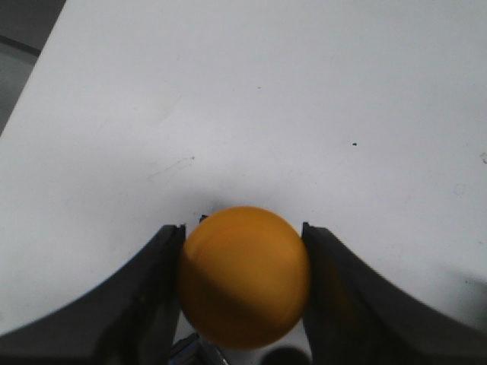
**Question:** Please report the distance between the lens and the yellow button. (Unit: mm)
**Answer:** 104 millimetres

**Question:** Can I get the width of the yellow button, in mm?
**Answer:** 38 millimetres

